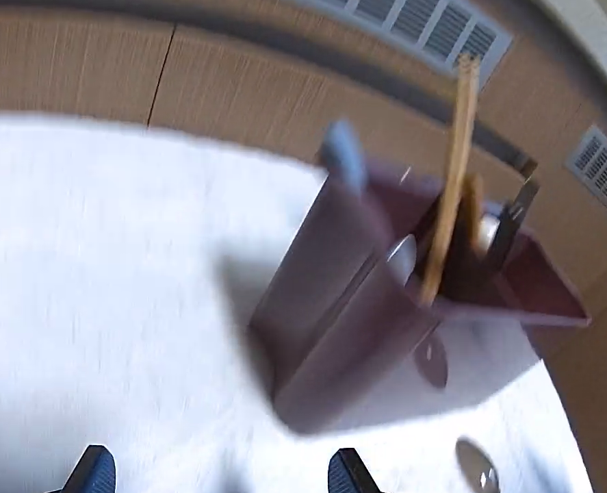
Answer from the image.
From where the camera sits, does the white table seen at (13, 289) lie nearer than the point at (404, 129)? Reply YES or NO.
YES

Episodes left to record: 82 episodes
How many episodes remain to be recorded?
82 episodes

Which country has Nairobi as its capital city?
Nairobi is the capital city of Kenya.

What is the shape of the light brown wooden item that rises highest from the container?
It is long, thin and straight, like a stick.

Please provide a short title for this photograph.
Utensil Holder on a White Surface

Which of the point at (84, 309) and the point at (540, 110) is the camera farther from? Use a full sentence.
Of the point at (84, 309) and the point at (540, 110), the camera is farther from the point at (540, 110).

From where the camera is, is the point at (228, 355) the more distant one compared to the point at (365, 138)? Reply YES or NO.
NO

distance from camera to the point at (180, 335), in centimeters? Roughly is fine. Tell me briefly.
The depth of the point at (180, 335) is 19 cm.

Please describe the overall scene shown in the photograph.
A dark purplish container holding several utensils stands on a white surface, with a spoon-like object lying nearby. Wood-toned panels with light-coloured vents are visible in the background. The view is tilted and somewhat blurred, and the dark tips of a gripper appear at the lower edge.

